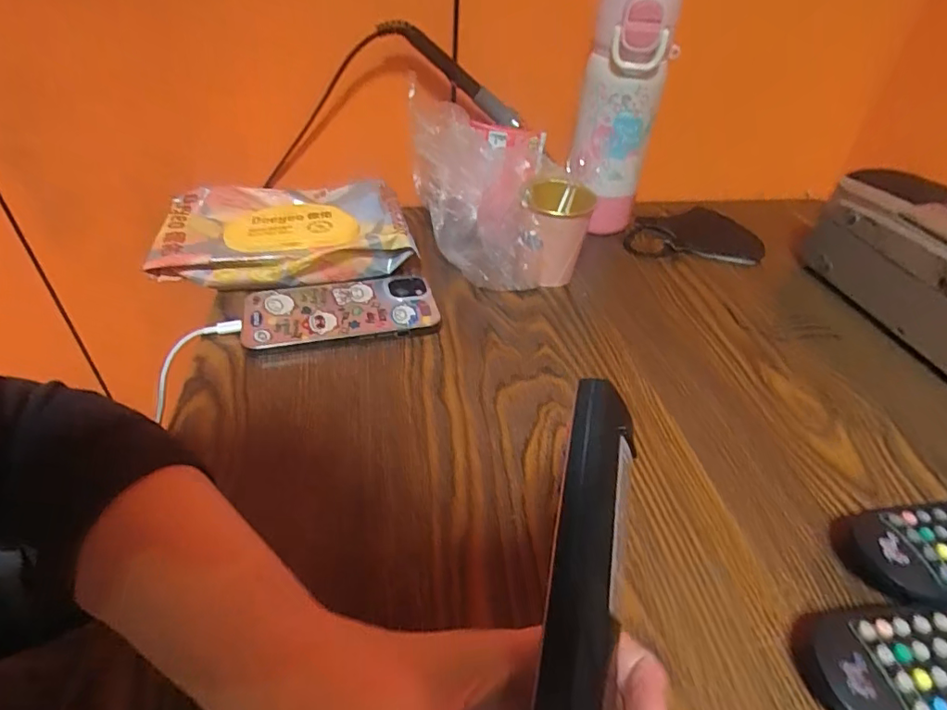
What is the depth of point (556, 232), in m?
0.433
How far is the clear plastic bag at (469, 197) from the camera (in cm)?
46.5
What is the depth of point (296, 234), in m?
0.452
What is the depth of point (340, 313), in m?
0.410
